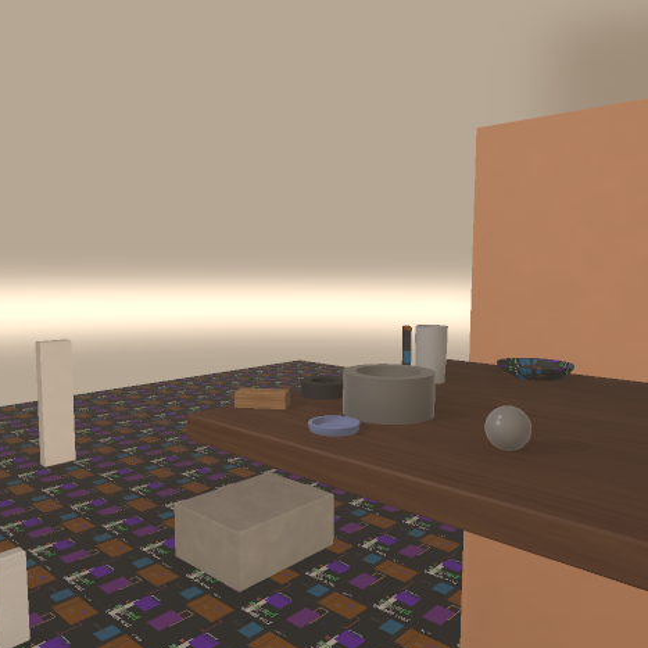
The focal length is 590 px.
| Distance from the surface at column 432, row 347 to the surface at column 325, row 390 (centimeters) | 18.9 centimeters |
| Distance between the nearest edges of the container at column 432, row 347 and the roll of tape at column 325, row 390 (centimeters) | 13.3 centimeters |
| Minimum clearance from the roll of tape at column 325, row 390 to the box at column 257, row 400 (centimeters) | 4.3 centimeters |
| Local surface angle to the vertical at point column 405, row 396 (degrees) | 0 deg |
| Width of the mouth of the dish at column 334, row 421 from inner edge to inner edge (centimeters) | 4.4 centimeters |
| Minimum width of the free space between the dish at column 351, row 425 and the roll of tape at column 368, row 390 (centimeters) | 1.9 centimeters |
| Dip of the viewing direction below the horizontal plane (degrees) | 5 deg |
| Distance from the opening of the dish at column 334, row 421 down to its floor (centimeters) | 0.6 centimeters |
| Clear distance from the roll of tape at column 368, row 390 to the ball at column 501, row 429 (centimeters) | 9.3 centimeters |
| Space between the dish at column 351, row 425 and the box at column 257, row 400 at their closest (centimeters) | 7.3 centimeters |
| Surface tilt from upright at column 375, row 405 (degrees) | 0 deg |
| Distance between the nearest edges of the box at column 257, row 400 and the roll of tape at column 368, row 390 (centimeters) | 6.6 centimeters |
